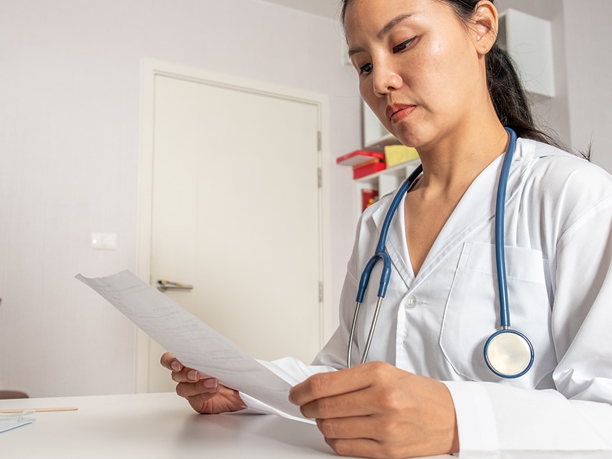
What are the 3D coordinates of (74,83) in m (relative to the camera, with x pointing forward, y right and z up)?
(3.29, -1.21, 0.76)

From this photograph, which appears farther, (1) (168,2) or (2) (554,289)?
(1) (168,2)

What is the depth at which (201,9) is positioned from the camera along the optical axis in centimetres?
370

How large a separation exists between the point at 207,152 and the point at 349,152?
98 cm

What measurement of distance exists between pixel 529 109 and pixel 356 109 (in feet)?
9.93

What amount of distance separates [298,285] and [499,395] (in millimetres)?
3201

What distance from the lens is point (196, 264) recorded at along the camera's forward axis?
11.3 feet

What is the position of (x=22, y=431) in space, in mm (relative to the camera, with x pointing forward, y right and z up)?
(744, -336, -239)

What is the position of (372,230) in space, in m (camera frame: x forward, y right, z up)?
(1.21, 0.12, 0.00)

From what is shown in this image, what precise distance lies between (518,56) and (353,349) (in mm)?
2311

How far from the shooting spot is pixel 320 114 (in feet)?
13.3

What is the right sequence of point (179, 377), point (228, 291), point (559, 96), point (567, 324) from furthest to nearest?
point (228, 291) → point (559, 96) → point (179, 377) → point (567, 324)

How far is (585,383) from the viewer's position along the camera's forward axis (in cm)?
68

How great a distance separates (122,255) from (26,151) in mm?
694

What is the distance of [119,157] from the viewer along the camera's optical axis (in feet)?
11.0

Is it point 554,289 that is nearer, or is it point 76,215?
point 554,289

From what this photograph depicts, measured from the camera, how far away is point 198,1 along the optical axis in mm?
3700

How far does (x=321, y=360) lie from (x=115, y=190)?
2.45 m

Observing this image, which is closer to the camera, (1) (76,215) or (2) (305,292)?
(1) (76,215)

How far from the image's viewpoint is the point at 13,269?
3003 millimetres

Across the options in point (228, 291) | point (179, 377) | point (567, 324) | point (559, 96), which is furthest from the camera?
point (228, 291)

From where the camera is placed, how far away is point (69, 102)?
3.26m

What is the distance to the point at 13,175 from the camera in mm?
3057
